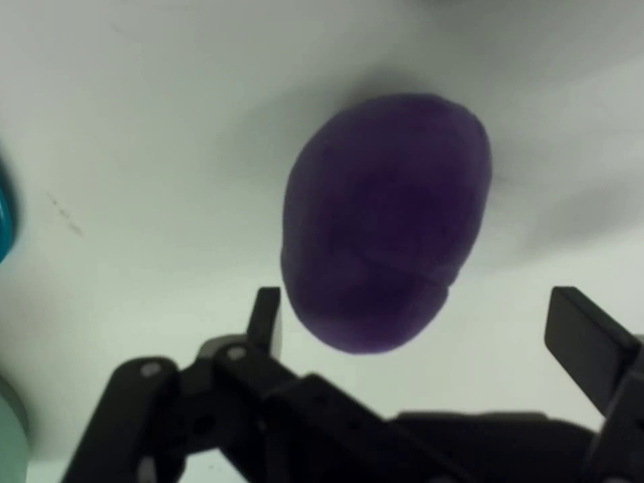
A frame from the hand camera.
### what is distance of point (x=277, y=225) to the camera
21.3 cm

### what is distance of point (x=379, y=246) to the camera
13.3 cm

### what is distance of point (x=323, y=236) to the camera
13.8 cm

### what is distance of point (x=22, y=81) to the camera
21.4 cm

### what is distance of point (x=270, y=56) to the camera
18.3 cm

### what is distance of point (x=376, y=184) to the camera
13.3 cm

